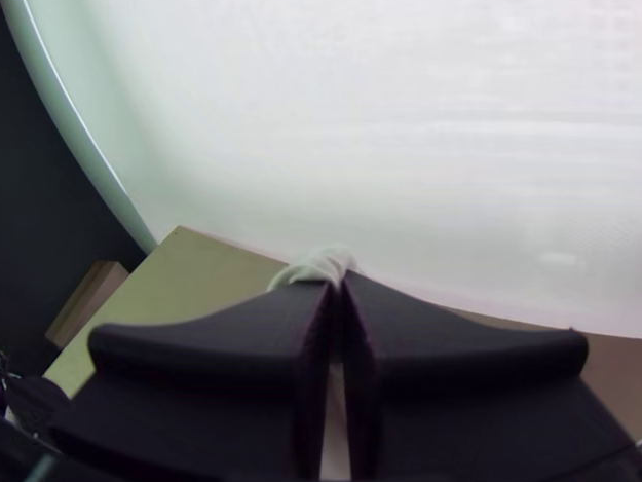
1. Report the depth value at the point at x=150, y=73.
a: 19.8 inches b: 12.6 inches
a: 19.8 inches
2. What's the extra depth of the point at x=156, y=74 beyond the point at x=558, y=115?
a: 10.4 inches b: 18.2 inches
a: 10.4 inches
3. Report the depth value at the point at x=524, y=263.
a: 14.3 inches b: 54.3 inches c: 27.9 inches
a: 14.3 inches
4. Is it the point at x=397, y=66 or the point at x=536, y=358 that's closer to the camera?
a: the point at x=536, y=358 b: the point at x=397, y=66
a: the point at x=536, y=358
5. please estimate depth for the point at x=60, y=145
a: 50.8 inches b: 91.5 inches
a: 50.8 inches
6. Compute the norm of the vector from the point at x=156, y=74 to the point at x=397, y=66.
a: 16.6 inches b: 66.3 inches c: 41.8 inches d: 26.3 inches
a: 16.6 inches
